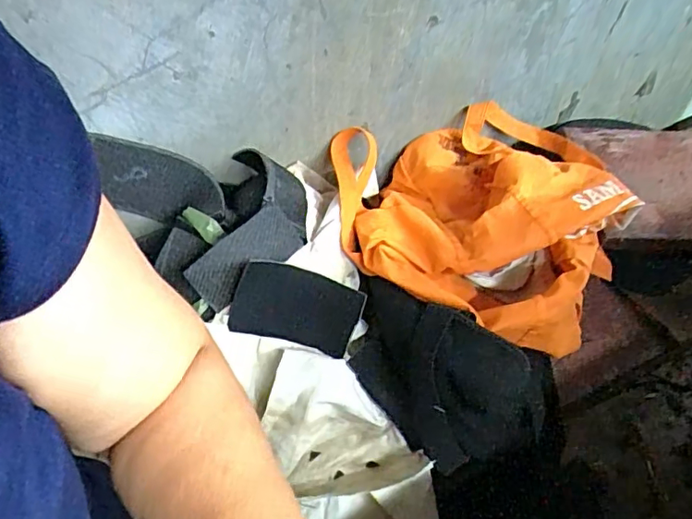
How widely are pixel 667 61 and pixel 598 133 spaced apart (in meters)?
0.250

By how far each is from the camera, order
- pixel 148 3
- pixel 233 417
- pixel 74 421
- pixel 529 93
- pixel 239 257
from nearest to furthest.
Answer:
pixel 74 421 → pixel 233 417 → pixel 148 3 → pixel 239 257 → pixel 529 93

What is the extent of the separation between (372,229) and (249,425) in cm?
28.3

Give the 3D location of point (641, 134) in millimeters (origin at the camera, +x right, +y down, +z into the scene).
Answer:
(380, -161, 687)

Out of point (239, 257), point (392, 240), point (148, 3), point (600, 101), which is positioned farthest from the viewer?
point (600, 101)

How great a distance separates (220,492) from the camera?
0.236m

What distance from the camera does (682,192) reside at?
63.2 centimetres

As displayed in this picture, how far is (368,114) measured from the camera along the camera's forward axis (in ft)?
1.932

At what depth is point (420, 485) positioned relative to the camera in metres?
0.492

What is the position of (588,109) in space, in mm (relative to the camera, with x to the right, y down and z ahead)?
(356, -221, 785)

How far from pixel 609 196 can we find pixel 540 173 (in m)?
0.072

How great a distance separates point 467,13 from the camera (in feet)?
1.826

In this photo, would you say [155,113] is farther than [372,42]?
No

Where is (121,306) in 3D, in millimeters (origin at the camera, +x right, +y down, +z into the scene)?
(-102, 21, 242)

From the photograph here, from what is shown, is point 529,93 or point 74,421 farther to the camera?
point 529,93

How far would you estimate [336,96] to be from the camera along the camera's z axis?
1.815 ft

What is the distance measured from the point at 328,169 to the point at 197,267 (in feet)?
0.689

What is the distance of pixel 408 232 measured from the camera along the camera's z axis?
21.12 inches

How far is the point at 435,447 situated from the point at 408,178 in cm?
30.8

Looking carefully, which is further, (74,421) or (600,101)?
(600,101)

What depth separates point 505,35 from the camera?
0.597 meters

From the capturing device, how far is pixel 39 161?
0.164 metres

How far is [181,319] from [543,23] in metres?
0.552
